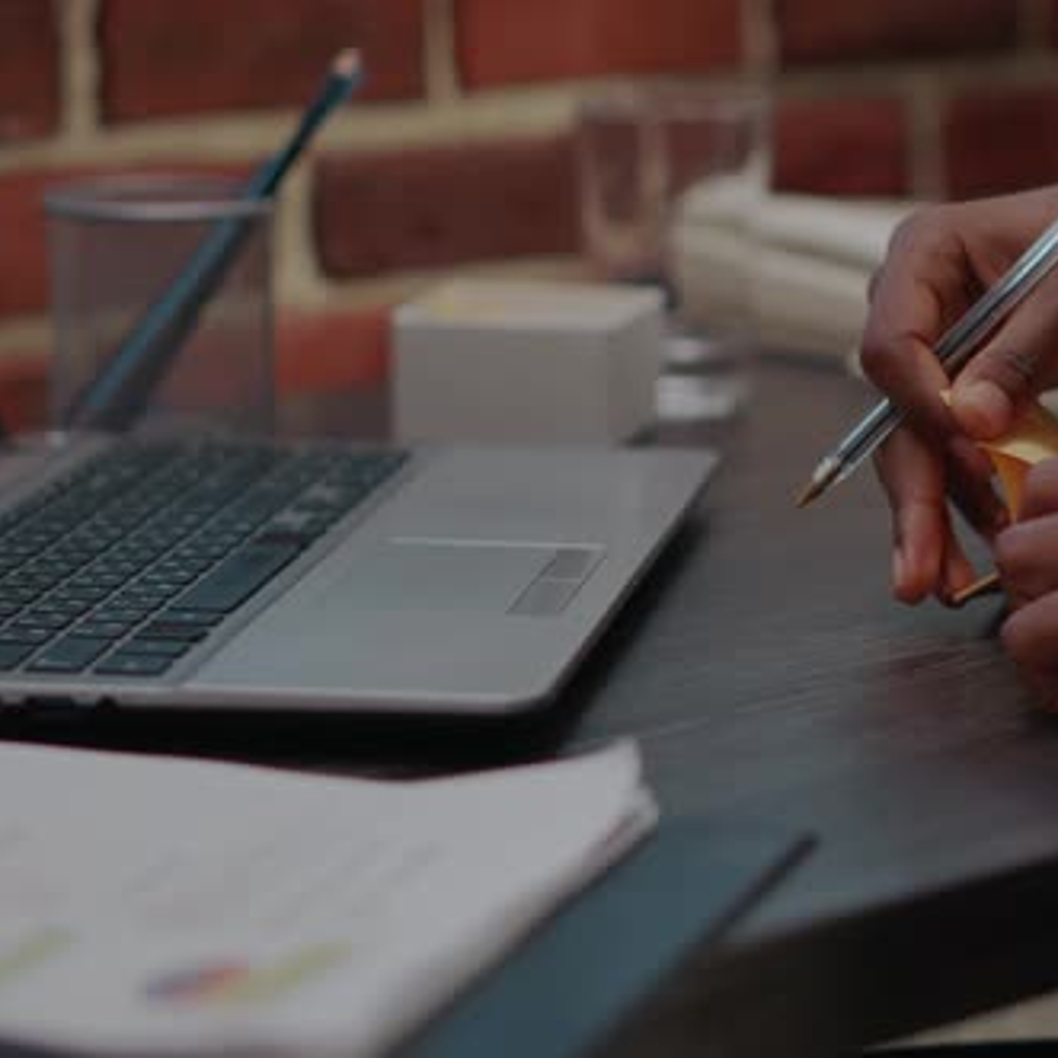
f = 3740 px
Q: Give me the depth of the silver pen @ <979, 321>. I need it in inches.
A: 44.9 inches.
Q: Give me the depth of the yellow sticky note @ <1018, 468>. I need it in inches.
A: 43.6 inches.
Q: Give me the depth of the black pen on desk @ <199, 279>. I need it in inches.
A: 51.7 inches.
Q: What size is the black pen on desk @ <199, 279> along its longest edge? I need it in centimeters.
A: 16.1 centimeters.
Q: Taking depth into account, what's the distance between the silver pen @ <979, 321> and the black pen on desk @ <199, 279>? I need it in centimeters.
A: 31.9 centimeters.
